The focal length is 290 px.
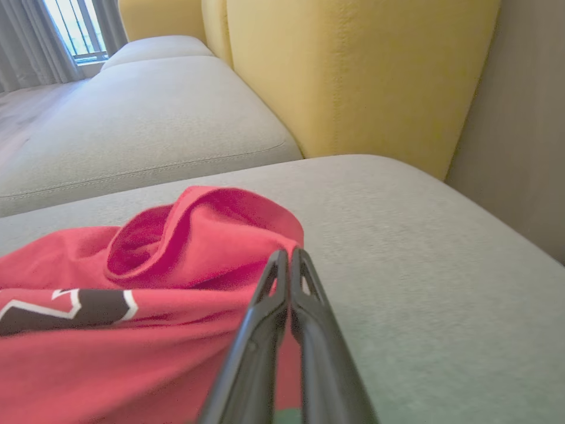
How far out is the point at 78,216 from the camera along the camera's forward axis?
1.000 feet

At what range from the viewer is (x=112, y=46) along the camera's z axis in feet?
9.577

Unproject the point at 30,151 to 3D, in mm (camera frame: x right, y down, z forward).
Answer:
(-458, -111, 527)

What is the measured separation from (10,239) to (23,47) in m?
3.577

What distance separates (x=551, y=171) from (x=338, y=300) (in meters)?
0.489

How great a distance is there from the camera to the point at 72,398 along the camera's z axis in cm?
10.3

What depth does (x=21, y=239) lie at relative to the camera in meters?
0.282

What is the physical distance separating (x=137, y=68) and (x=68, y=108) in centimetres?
44.4

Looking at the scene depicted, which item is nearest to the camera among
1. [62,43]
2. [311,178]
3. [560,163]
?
[311,178]

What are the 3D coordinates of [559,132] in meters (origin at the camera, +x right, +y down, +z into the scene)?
(0.426, -0.123, 0.434)

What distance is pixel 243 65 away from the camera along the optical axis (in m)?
1.100

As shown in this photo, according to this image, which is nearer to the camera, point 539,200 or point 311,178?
point 311,178

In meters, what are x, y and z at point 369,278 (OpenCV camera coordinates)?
(0.065, 0.050, 0.213)

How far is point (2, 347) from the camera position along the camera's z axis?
0.342ft

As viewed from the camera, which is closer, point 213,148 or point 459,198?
point 459,198

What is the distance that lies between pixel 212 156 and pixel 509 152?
1.723 ft

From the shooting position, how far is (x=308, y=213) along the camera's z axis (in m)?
0.284

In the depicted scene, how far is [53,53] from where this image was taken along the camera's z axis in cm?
278.1

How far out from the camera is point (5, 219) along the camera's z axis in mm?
326

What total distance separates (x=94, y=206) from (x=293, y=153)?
35.3 cm

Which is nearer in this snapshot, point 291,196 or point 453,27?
point 291,196

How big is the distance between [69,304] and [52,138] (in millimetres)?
604

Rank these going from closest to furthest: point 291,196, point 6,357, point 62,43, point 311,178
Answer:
point 6,357, point 291,196, point 311,178, point 62,43
